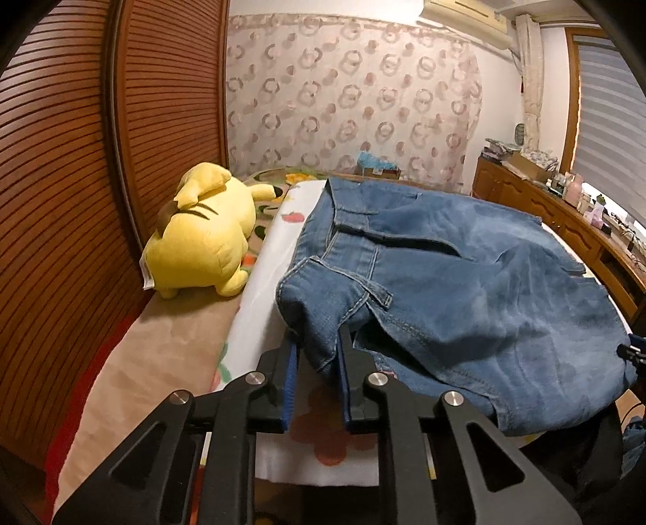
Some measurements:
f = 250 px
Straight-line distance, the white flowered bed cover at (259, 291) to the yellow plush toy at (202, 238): 272 mm.
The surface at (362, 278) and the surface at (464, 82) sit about 2319 mm from each other.
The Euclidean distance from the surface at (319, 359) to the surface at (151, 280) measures 450 mm.
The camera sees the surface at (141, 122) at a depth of 456 mm.
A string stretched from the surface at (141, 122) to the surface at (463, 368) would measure 796 mm.
